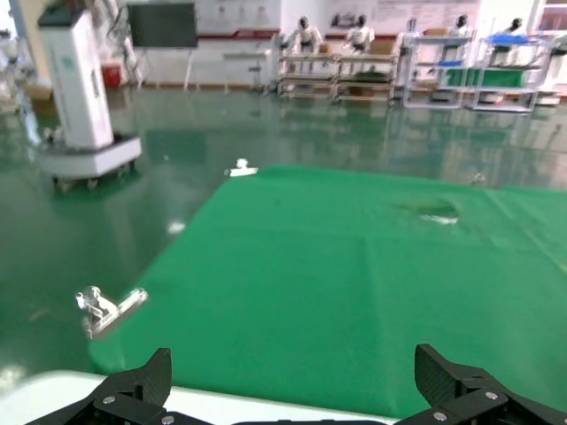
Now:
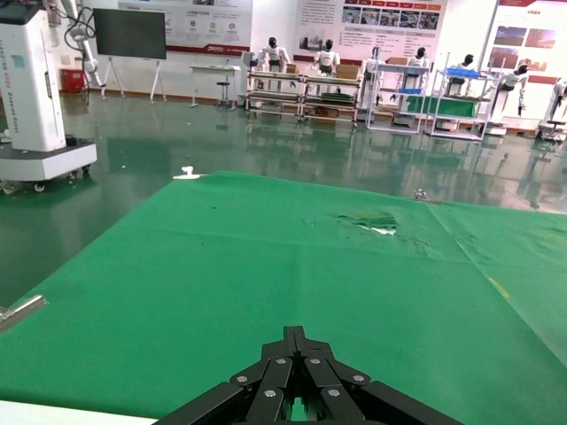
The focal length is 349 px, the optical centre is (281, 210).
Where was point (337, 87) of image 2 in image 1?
[372, 64]
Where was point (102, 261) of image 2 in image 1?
[187, 258]
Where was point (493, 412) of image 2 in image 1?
out of view
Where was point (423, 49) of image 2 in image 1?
[464, 16]
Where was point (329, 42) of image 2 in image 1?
[362, 17]
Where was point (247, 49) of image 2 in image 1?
[278, 31]
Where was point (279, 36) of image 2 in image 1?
[310, 15]
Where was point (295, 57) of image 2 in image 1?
[327, 36]
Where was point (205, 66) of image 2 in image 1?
[237, 53]
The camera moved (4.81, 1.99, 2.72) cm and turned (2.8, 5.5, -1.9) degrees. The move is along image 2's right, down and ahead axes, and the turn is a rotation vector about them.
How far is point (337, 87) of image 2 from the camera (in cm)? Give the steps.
Match in image 1: (372, 64)
Lens distortion: small
Corrected for the turn = (372, 64) rotated by (-2.8, -5.5, 1.9) degrees = (340, 89)
Disparity in x = 340 - 337 = 3 px, too small to triangulate
Depth by eye: about 537.7 cm
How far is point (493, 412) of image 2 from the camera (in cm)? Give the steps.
Match in image 1: out of view, so can't triangulate
Depth by eye: about 28.4 cm
